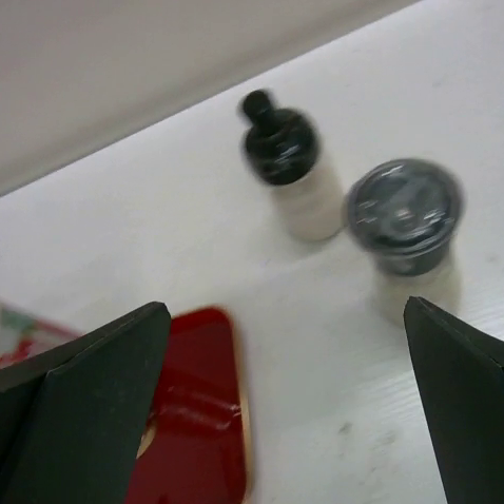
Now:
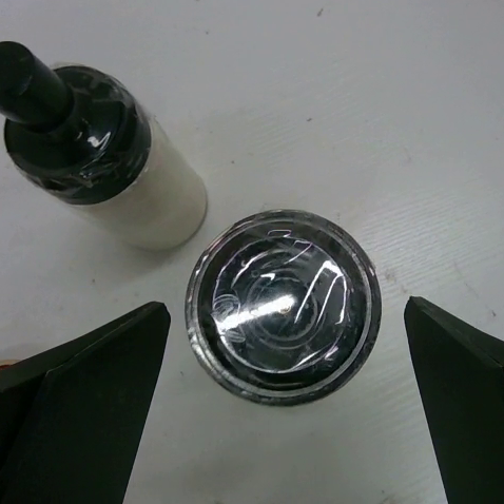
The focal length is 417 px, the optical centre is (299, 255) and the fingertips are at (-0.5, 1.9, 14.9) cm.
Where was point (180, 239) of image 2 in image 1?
[327, 235]
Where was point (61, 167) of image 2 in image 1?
[269, 158]
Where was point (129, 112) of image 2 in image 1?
[309, 133]
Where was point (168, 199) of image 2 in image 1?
[324, 197]
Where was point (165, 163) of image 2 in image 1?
[325, 171]
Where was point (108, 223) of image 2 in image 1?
[284, 213]
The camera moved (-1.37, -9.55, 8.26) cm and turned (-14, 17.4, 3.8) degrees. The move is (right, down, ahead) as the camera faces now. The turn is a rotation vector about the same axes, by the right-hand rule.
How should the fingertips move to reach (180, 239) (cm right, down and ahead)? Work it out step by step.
Same point in image 1: (327, 235)
Lens distortion: small
With the camera's turn undone = (327, 235) rotated by (14, -17.4, -3.8) degrees = (191, 129)
Shift in y = 129 − 239 = -110 px
Pixels from centre = 129 − 255 = -126 px
Depth = (focal length × move down − pixels from centre × move ahead) / shift = (417 × (-9.55) − (-126) × 8.26) / (-110) = (-3982.35 − (-1040.76)) / (-110) = -2941.59 / (-110) = 26.7 cm
Right of the camera = (x − centre x) × depth / focal length = (180 − 299) × 26.7 / 417 = -7.6 cm
Down from the camera = (y − centre y) × depth / focal length = (239 − 255) × 26.7 / 417 = -1.0 cm
From the fingertips = (right, down, depth) − fingertips = (-7.6, -1.0, 26.7) − (-0.5, 1.9, 14.9) = (-7.1, -2.9, 11.8) cm
Would closing now pinch that exact spot? no
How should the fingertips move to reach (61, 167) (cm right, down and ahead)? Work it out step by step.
Same point in image 1: (269, 158)
Lens distortion: small
With the camera's turn undone = (269, 158) rotated by (14, -17.4, -3.8) degrees = (112, 35)
Shift in y = 35 − 167 = -132 px
Pixels from centre = 35 − 255 = -220 px
Depth = (focal length × move down − pixels from centre × move ahead) / shift = (417 × (-9.55) − (-220) × 8.26) / (-132) = (-3982.35 − (-1817.2)) / (-132) = -2165.15 / (-132) = 16.4 cm
Right of the camera = (x − centre x) × depth / focal length = (61 − 299) × 16.4 / 417 = -9.4 cm
Down from the camera = (y − centre y) × depth / focal length = (167 − 255) × 16.4 / 417 = -3.5 cm
From the fingertips = (right, down, depth) − fingertips = (-9.4, -3.5, 16.4) − (-0.5, 1.9, 14.9) = (-8.9, -5.4, 1.5) cm
Would closing now pinch that exact spot? no
